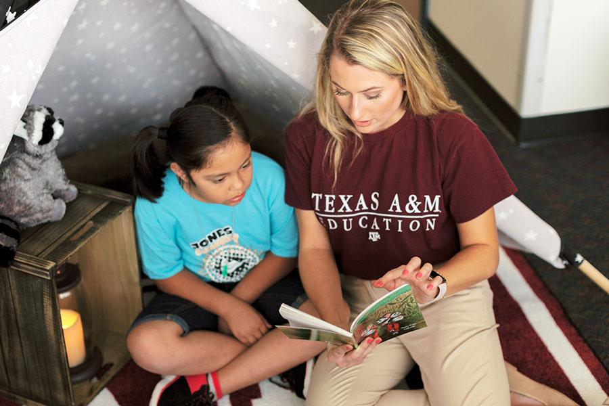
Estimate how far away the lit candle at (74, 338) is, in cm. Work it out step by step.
Opposite edges: (69, 309), (78, 365)
True size ≈ 11.2 cm
Size in pixels = √((78 - 69)² + (365 - 309)²) = 57 px
Focal length ≈ 780 px
Distance from the camera = focal length · true size / size in pixels = 780 · 11.2 / 57 = 153.3 cm
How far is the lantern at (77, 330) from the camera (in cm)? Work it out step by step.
Opposite edges: (68, 262), (89, 381)
True size ≈ 24.0 cm
Size in pixels = √((89 - 68)² + (381 - 262)²) = 121 px
Distance from the camera = focal length · true size / size in pixels = 780 · 24.0 / 121 = 154.7 cm
